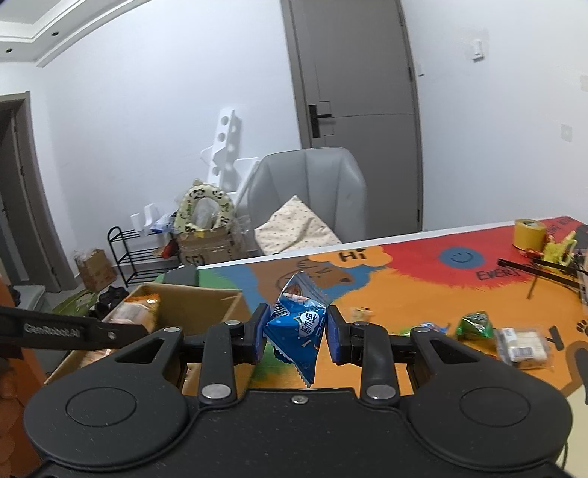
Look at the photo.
Q: Say whether the yellow tape roll at (529, 233) is located less than 80 cm from the camera that shot this. (Y/N)
A: Y
Q: Camera-to-blue snack bag at (298, 330) range, in cm?
A: Estimated at 12 cm.
Q: From this vantage point, how far off is the box at (200, 300), in cm?
A: 31 cm from the camera.
Q: Estimate the distance that separates the box at (200, 300) and the yellow tape roll at (529, 233). Measure in cm.
A: ~61 cm
Q: Checking: how far is the spot at (155, 31) from my camera right now, in cm?
A: 151 cm, roughly.
Q: Tell me the distance between the spot at (129, 37) and the blue snack bag at (298, 330). Measure in cm.
A: It comes to 251 cm.
